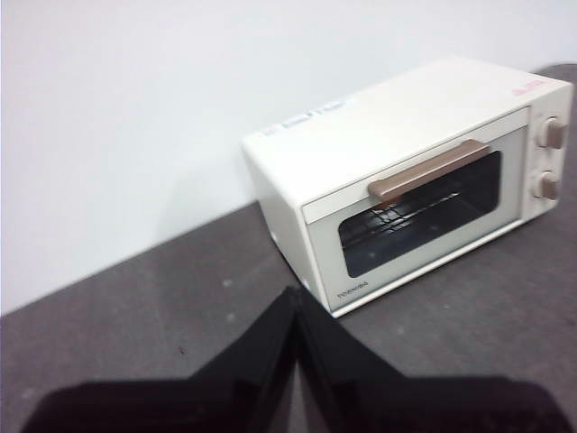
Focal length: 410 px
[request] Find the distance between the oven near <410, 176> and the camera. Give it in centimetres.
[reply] 41.4 cm
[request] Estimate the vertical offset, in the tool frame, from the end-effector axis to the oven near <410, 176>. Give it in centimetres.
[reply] Down 3.5 cm
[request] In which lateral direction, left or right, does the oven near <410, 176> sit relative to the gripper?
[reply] Right
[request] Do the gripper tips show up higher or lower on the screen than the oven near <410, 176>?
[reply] Lower
